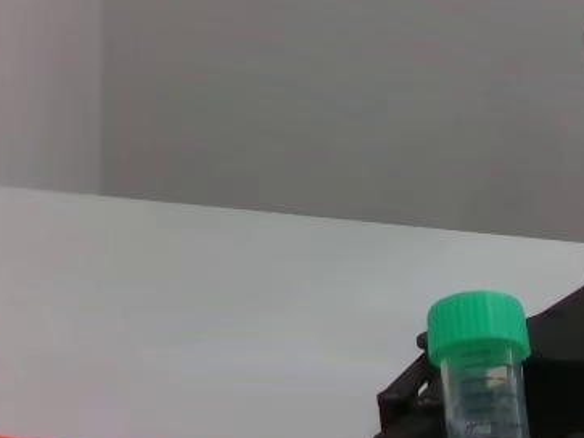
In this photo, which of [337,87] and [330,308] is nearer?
[330,308]

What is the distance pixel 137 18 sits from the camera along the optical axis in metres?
1.102

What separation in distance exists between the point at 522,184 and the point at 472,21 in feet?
0.649

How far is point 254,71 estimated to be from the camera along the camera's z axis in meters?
1.114

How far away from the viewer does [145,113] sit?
3.746 feet

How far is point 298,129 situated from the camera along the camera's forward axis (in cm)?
113.6

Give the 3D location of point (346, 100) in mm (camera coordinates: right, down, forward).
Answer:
(62, -134, 1118)

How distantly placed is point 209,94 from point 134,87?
3.44 inches

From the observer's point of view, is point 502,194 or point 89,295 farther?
point 502,194

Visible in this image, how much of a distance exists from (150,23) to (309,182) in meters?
0.257

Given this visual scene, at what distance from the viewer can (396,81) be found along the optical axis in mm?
1106

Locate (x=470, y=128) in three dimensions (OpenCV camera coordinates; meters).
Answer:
(0.202, -0.103, 1.121)

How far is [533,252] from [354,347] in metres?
0.226

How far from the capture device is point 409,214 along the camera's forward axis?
116.8cm

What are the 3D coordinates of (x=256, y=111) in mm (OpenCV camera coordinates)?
(-41, -123, 1131)

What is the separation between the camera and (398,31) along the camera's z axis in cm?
108.5

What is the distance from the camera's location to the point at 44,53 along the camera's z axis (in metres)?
0.953

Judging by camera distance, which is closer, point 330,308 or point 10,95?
point 330,308

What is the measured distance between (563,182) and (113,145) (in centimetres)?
52.5

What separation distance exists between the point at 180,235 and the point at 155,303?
113 millimetres

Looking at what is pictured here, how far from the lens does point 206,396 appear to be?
1.716 feet
